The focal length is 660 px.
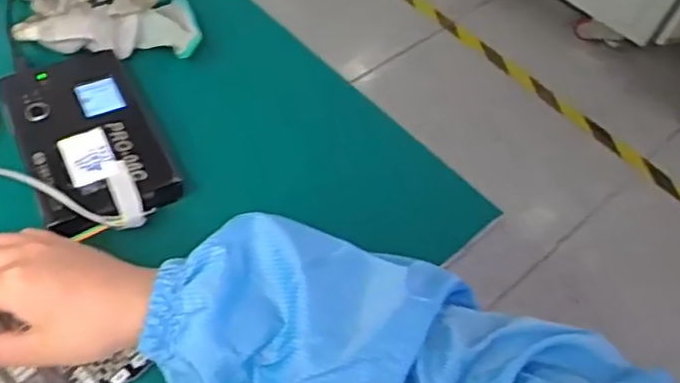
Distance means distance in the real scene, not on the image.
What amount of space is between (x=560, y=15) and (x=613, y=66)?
22.8 cm

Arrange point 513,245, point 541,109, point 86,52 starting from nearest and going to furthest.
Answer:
point 86,52 < point 513,245 < point 541,109

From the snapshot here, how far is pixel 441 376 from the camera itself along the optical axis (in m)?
0.39

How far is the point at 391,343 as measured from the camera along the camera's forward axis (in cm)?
38.1

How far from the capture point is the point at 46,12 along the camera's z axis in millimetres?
536

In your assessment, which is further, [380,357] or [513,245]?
[513,245]

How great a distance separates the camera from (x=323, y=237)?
1.409 feet

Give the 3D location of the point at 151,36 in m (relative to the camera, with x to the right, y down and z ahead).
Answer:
(-0.166, -0.136, 0.559)

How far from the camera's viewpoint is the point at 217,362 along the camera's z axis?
14.61 inches

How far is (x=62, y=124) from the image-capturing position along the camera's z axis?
481mm

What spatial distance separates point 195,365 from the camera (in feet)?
1.22

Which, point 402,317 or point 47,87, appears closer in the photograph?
point 402,317

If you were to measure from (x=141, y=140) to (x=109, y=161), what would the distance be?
3.0 cm

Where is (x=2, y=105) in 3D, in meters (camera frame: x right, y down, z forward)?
(-0.270, -0.068, 0.497)

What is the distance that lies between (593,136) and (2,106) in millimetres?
1584

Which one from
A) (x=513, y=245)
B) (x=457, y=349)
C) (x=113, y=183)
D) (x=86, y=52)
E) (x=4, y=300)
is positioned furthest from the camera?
(x=513, y=245)

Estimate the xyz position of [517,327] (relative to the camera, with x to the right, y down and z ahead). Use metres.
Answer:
(0.106, 0.082, 0.436)

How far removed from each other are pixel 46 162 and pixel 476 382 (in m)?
0.32

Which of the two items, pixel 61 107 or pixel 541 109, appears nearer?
pixel 61 107

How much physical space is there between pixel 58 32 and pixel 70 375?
11.30 inches

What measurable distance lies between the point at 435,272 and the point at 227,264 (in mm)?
136

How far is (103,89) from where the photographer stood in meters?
0.51

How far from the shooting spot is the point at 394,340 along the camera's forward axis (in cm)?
38.3
